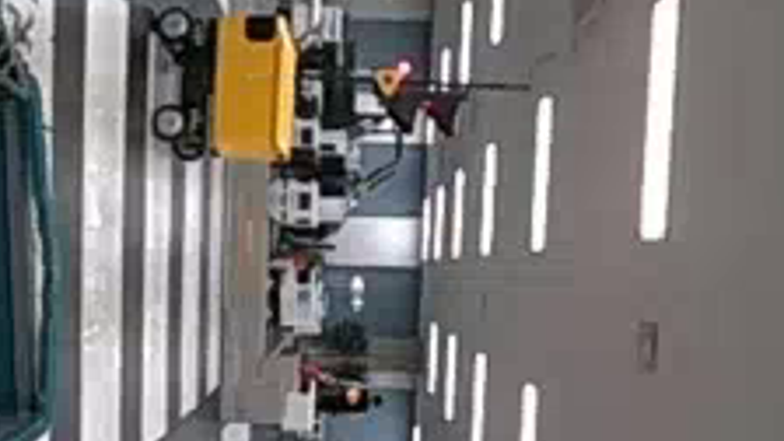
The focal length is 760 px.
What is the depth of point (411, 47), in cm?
1339.8
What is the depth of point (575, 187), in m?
5.382
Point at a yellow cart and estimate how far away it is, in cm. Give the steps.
Position in the image: (253, 85)
Edge pixels: (222, 153), (227, 20)
Size in the image = sqrt((227 - 222)^2 + (153 - 20)^2) = 133 px
Physical size ≈ 69.0 cm
Depth = focal length * physical size / size in the image = 760 * 69.0 / 133 = 394.3 cm
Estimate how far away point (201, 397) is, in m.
5.611
